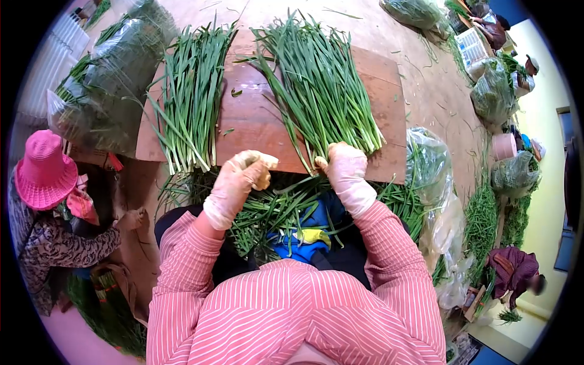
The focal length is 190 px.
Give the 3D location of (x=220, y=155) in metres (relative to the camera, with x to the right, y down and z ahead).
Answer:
(-0.171, -0.068, 0.405)

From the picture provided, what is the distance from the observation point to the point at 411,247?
11.07 inches

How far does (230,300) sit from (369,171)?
0.42 m

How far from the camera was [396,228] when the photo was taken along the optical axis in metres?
0.30

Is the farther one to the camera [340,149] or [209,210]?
[340,149]

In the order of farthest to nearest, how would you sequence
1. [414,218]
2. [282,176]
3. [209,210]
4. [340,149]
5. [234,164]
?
[414,218] > [282,176] > [340,149] > [234,164] > [209,210]

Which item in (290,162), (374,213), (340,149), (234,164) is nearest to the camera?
(234,164)

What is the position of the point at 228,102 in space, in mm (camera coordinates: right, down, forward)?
(-161, -201, 403)

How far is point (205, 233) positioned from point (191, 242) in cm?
3.0

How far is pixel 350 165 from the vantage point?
337 millimetres

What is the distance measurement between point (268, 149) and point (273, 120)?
72mm

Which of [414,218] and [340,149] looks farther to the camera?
[414,218]

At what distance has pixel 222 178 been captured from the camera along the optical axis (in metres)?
0.26

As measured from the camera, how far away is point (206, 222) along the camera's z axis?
0.806 feet

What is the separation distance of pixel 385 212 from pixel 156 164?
2.977 feet

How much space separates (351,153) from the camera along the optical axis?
34.5cm

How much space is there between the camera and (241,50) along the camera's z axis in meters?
0.39

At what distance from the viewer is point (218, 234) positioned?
275mm

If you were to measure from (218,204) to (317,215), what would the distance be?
0.29 meters

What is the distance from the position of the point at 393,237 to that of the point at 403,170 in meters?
0.26

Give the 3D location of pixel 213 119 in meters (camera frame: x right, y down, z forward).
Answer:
(-0.191, -0.155, 0.394)

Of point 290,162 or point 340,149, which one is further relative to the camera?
point 290,162

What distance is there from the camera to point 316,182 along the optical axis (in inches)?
20.40
